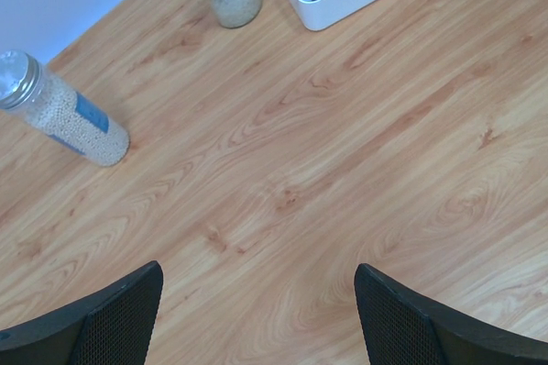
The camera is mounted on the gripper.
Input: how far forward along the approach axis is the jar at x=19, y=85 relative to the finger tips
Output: 22.3 cm
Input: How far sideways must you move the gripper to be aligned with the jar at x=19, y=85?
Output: Left: 22.1 cm
